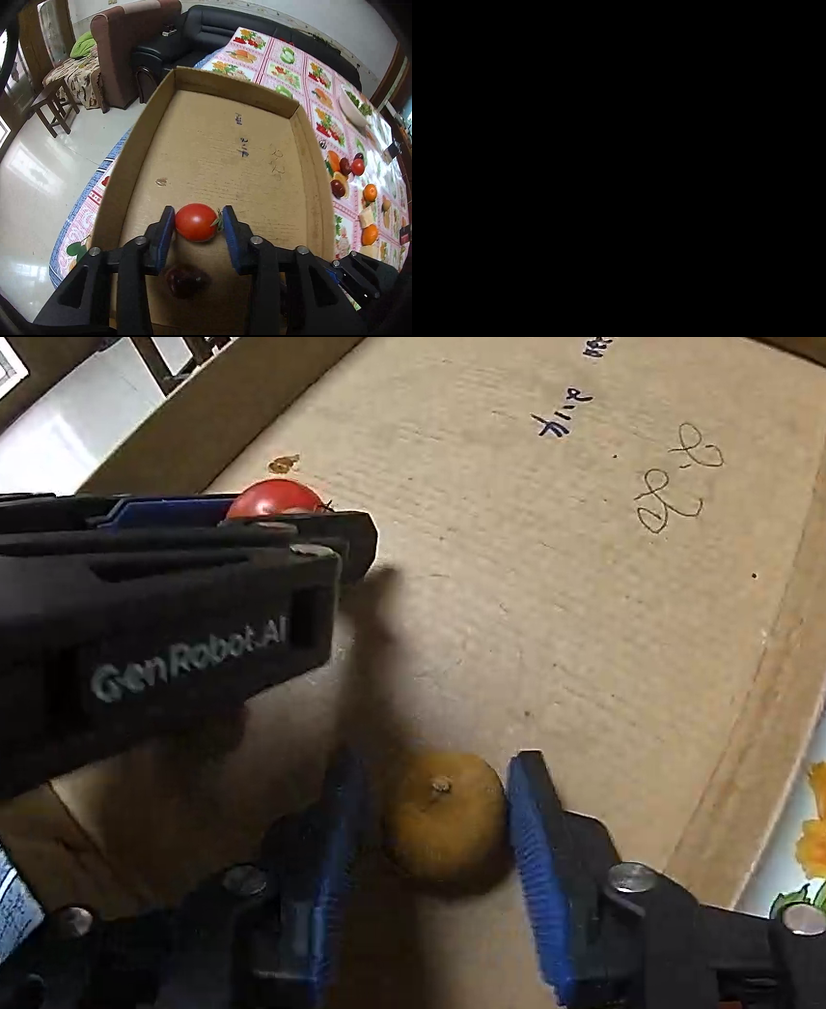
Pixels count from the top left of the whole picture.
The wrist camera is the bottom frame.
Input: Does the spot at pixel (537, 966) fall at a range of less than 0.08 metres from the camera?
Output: no
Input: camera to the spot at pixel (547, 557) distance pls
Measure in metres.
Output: 0.158 metres
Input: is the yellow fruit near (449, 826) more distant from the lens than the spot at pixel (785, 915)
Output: yes
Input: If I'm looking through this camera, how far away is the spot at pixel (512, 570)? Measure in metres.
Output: 0.159 metres
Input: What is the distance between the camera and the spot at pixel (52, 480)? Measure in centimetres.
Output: 181.6 centimetres
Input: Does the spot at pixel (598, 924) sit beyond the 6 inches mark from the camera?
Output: no
